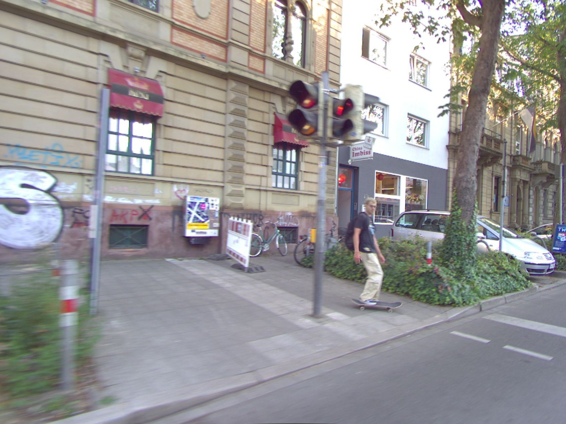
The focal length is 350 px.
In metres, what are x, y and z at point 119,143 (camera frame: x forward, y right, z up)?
(8.53, -3.92, 1.56)

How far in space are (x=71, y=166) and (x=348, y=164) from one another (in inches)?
372

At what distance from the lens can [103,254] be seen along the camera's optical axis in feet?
27.0

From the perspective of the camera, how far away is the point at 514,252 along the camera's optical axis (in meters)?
8.74

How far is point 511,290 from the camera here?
700 centimetres

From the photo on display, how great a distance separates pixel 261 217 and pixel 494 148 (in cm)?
1505

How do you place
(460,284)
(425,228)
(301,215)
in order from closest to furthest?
(460,284)
(425,228)
(301,215)

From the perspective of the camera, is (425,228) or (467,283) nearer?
(467,283)

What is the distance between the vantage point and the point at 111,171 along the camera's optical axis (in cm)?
833

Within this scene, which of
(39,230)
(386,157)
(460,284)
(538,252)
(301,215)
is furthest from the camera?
(386,157)

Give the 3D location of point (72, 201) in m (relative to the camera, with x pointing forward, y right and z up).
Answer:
(7.91, -4.64, 0.22)

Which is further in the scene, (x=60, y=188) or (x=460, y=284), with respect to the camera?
(x=60, y=188)

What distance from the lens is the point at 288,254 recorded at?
34.4 feet

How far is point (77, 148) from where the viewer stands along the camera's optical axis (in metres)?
7.98

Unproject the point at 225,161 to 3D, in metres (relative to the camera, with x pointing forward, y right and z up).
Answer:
(10.06, -1.64, 1.39)

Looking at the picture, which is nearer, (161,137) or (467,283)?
(467,283)

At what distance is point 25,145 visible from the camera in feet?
24.4

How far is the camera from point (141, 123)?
888 cm

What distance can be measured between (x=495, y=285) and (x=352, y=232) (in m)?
3.48

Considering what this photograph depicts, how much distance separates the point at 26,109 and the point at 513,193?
27.9m

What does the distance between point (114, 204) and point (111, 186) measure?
0.42 meters

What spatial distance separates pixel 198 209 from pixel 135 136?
231 centimetres

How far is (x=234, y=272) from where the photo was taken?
7801mm
